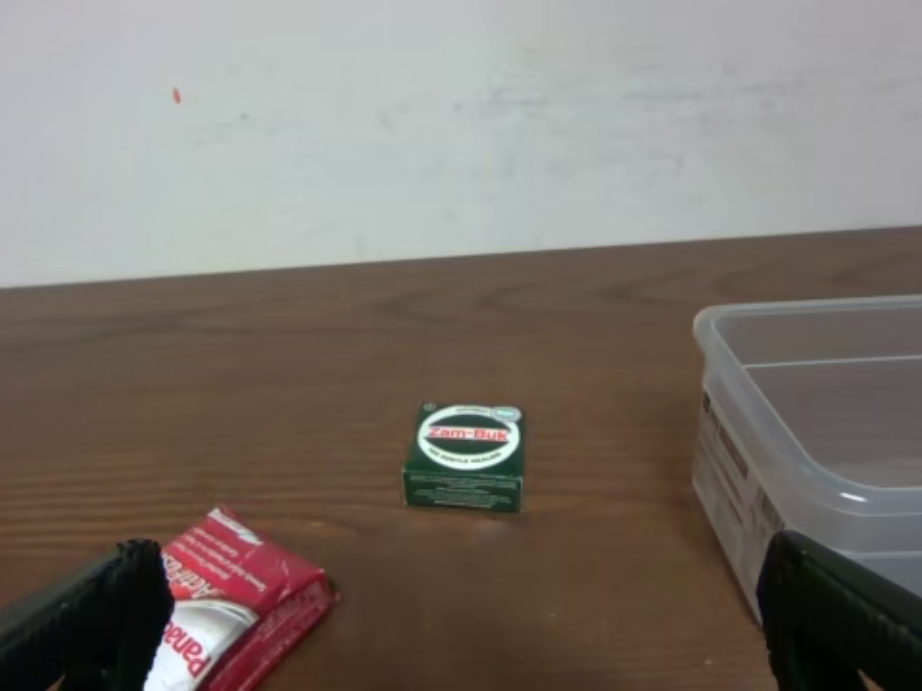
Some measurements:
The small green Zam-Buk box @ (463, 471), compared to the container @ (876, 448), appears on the left side in the image.
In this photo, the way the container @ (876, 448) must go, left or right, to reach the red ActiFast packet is left.
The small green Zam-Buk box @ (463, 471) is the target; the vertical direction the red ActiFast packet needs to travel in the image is up.
